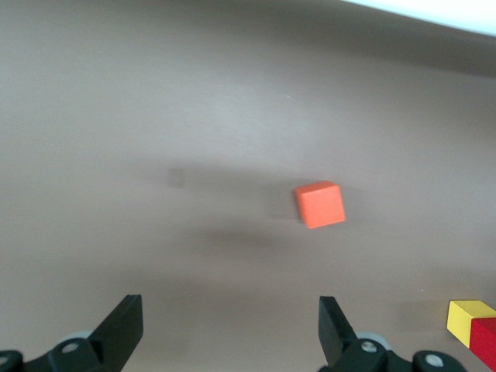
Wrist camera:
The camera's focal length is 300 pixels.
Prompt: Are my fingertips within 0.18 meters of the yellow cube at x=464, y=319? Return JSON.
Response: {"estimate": false}

